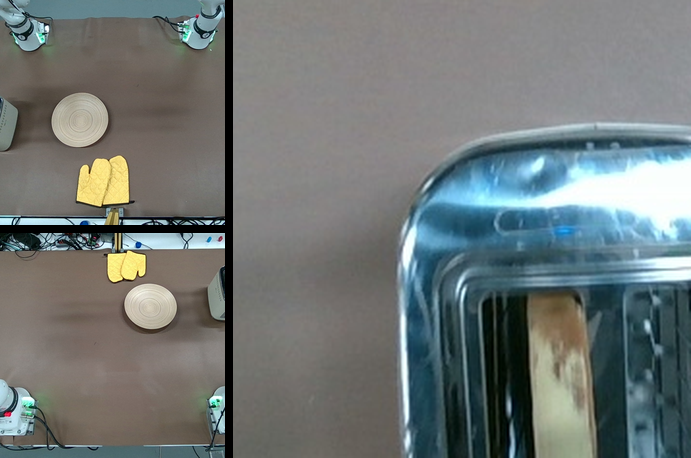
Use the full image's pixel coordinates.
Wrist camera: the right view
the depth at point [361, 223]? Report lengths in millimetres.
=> Approx. 461 millimetres
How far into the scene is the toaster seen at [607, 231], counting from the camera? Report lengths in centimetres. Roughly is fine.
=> Approx. 26 centimetres
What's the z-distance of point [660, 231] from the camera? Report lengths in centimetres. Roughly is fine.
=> Approx. 26 centimetres
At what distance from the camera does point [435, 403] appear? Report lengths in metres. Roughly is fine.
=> Approx. 0.28 metres
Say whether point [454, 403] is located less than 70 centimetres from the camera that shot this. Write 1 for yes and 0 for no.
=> 1
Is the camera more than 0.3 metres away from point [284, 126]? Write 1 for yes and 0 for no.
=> 1
